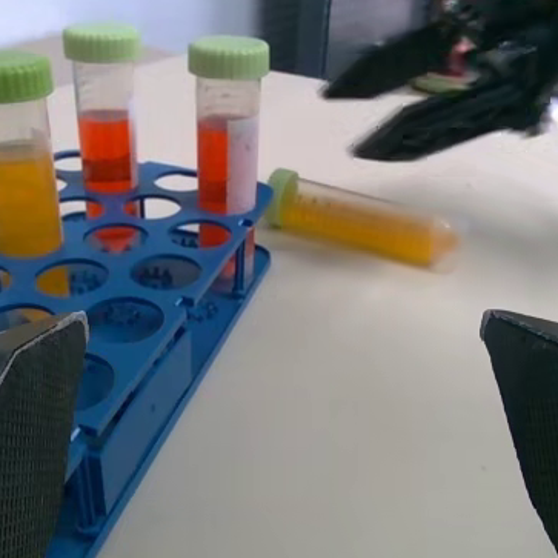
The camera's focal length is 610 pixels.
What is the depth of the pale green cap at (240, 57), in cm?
25.2
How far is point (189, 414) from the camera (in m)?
0.236
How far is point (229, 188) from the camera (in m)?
0.279
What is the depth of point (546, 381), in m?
0.082
